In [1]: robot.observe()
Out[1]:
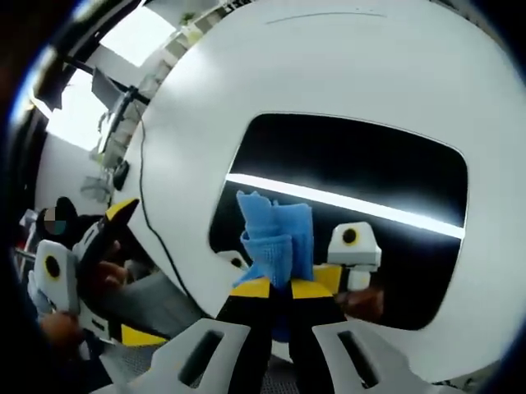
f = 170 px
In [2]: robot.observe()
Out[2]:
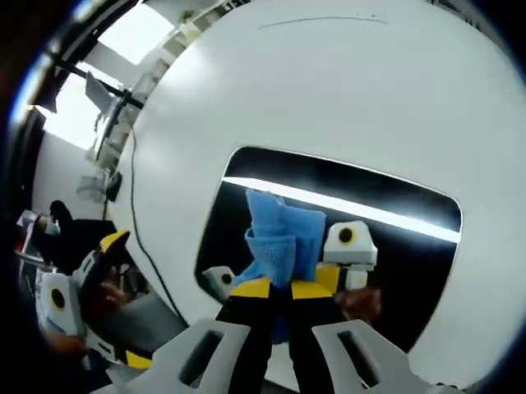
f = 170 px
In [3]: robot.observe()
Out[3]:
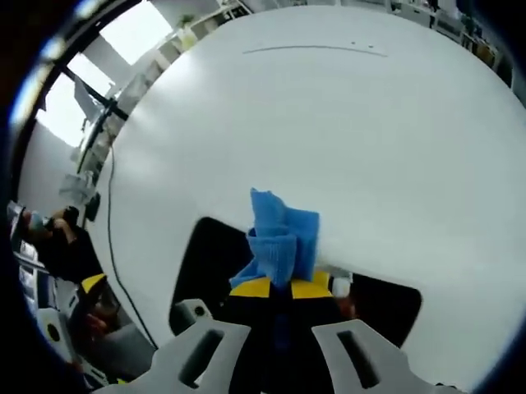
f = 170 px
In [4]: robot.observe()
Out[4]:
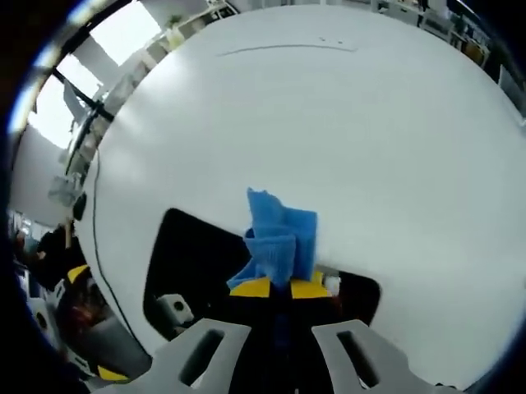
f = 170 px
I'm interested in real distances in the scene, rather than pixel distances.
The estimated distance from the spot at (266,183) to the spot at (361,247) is 10.2cm.
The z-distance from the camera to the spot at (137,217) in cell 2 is 26.6cm.
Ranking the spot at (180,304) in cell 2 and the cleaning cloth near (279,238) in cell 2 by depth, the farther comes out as the spot at (180,304) in cell 2.
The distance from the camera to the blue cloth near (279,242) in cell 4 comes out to 9.7cm.
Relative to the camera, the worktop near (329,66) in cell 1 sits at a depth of 16.1cm.
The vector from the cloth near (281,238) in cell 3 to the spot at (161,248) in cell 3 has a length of 17.6cm.
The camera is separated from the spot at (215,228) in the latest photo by 15.6cm.
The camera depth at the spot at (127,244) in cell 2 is 27.4cm.
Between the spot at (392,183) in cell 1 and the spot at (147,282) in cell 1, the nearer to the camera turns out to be the spot at (392,183) in cell 1.
